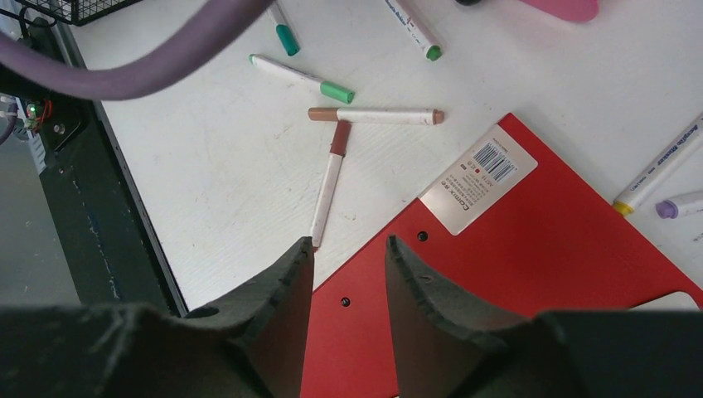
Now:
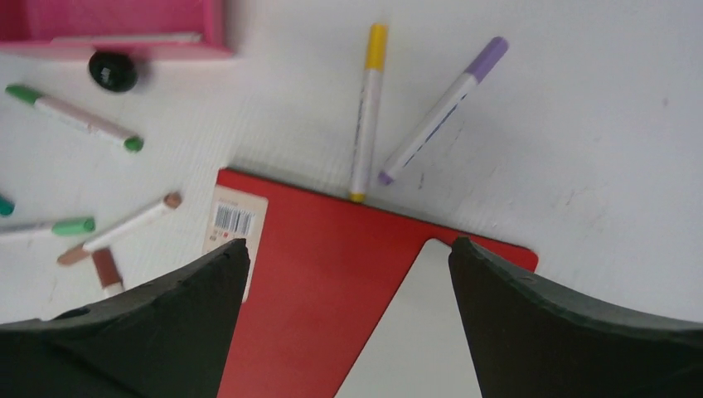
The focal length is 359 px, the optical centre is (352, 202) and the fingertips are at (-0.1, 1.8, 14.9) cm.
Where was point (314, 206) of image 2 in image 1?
[578, 193]
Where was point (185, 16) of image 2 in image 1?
out of view
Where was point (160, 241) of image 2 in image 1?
[400, 143]
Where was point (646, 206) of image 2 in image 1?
out of view
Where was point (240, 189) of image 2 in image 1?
[518, 141]
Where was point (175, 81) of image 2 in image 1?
[508, 18]
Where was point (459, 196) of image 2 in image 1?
out of view
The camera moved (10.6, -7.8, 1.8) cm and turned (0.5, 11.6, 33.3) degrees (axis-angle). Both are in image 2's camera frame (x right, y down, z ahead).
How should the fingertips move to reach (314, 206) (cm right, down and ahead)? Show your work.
Match in image 1: (578, 193)
Lens distortion: small
With the camera's turn undone = (578, 193) rotated by (-0.5, -11.6, -33.3) degrees = (454, 105)
Shift in x = 454 − 314 = 140 px
Pixels from centre = 454 − 352 = 102 px
Depth = (focal length × move right − pixels from centre × move ahead) ÷ shift = (359 × 10.6 − 102 × 1.8) ÷ 140 = (3805.4 − 183.6) ÷ 140 = 3621.8 ÷ 140 = 25.9 cm
Right of the camera = (x − centre x) × depth ÷ focal length = (314 − 352) × 25.9 ÷ 359 = -2.7 cm
Down from the camera = (y − centre y) × depth ÷ focal length = (206 − 202) × 25.9 ÷ 359 = 0.3 cm
From the fingertips = (right, down, depth) − fingertips = (-2.7, 0.3, 25.9) − (-0.1, 1.8, 14.9) = (-2.6, -1.5, 11.0) cm
Between the fingers? no
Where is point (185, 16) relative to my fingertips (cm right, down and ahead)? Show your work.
Match in image 1: out of view, so can't triangulate
Depth by eye ≈ 26.1 cm
Right of the camera ≈ -12.3 cm
Down from the camera ≈ -13.6 cm
From the fingertips = (right, down, depth) − fingertips = (-12.3, -13.6, 26.1) − (-0.1, 1.8, 14.9) = (-12.2, -15.4, 11.2) cm
Between the fingers? no
